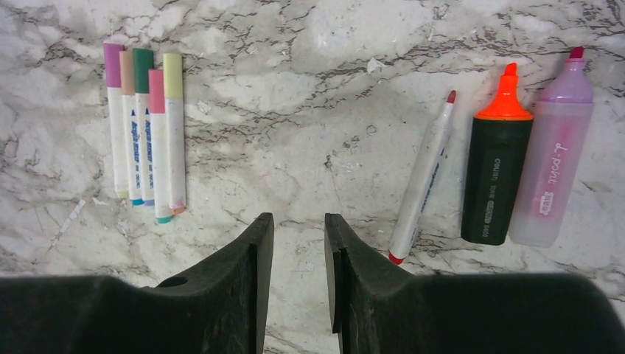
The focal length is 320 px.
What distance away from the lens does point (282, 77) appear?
0.204m

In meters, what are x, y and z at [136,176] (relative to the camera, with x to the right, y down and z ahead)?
(-0.145, -0.002, 0.258)

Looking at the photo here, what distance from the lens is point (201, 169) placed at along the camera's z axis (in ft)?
0.810

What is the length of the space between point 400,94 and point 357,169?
5.3 cm

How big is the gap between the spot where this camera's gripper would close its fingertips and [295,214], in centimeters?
8.5

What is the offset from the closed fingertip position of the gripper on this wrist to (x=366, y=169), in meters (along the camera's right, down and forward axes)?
(0.040, -0.025, 0.057)

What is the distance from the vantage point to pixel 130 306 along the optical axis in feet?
0.123

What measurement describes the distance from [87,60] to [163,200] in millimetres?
125

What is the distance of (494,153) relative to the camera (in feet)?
0.542

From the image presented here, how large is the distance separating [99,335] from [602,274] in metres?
0.242

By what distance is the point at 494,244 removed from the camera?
184 millimetres

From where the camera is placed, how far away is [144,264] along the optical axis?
0.996 feet

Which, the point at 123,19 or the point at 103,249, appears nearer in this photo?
the point at 123,19

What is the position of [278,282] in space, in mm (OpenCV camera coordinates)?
(-29, 84, 258)

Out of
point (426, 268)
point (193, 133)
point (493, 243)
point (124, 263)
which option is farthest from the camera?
point (124, 263)

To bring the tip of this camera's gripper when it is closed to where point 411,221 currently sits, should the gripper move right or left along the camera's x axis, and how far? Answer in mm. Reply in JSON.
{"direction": "right", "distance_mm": 67}

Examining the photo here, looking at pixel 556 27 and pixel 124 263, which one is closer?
pixel 556 27

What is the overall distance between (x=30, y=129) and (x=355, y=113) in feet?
1.008

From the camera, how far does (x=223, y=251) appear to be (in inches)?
3.76

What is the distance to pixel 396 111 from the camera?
0.189 metres

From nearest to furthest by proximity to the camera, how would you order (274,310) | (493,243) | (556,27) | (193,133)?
(556,27) < (493,243) < (193,133) < (274,310)

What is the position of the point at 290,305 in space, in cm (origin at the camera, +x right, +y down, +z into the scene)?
(-2.0, 10.4, 26.2)

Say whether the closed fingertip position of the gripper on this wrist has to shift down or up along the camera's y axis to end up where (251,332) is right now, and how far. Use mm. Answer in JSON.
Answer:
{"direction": "down", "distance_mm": 27}

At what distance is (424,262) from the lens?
213mm

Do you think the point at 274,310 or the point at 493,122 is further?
the point at 274,310

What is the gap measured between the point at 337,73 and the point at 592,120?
0.444 ft

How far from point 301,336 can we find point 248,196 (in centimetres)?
12.9
